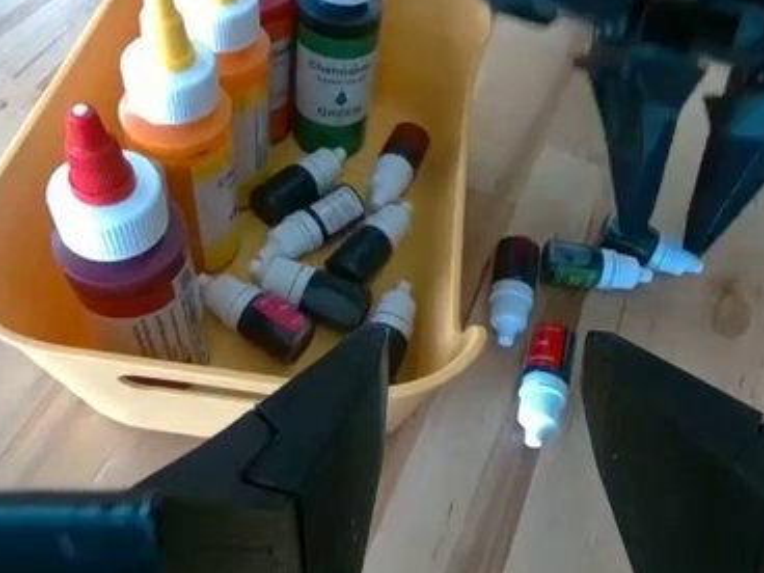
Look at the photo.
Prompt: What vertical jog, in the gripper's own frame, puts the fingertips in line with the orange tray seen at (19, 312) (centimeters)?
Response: 2.4 down

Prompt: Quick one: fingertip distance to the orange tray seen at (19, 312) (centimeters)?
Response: 14.4

